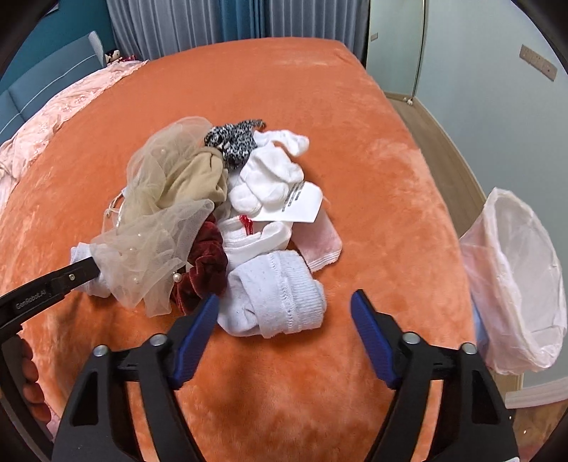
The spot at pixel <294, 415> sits 4 inches from the camera.
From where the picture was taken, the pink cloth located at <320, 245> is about 7 inches away.
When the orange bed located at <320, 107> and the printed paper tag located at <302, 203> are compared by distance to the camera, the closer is the printed paper tag.
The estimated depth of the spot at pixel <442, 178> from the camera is 37 inches.
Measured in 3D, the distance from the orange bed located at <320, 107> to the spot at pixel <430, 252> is 11 inches.
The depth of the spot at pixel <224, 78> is 18 inches.
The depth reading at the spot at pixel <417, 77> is 50 inches.
